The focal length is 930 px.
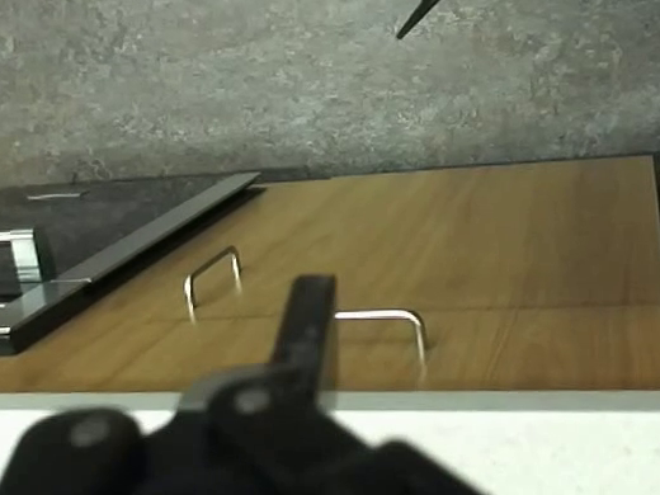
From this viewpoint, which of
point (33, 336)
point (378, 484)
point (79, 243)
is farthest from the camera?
point (79, 243)

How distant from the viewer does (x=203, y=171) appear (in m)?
1.569

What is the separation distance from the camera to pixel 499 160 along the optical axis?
1.399 m

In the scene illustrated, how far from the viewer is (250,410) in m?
0.116

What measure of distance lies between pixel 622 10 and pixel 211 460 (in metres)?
1.288

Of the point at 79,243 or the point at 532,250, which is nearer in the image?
the point at 532,250

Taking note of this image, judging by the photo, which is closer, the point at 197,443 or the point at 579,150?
the point at 197,443

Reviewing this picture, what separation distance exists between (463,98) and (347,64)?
0.190 meters

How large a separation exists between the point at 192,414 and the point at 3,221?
1101 mm

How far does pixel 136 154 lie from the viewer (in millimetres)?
1600

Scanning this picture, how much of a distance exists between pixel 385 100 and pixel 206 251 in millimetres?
485

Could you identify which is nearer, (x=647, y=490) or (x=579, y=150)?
(x=647, y=490)

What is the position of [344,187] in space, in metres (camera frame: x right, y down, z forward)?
(0.021, -0.085, 1.297)

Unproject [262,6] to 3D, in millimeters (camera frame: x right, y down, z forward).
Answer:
(-105, -377, 1447)

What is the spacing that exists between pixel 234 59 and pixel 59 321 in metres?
0.714

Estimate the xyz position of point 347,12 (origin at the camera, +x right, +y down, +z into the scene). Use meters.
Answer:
(0.027, -0.360, 1.404)

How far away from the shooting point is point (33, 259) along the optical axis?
99.0 centimetres

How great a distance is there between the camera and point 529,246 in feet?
2.931

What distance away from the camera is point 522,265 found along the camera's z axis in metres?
0.835

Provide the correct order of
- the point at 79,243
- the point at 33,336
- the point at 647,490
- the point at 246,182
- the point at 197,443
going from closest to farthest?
the point at 197,443 < the point at 647,490 < the point at 33,336 < the point at 79,243 < the point at 246,182

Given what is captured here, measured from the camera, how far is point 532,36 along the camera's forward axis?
1325 millimetres

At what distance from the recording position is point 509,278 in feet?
2.654

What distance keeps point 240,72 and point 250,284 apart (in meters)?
0.660
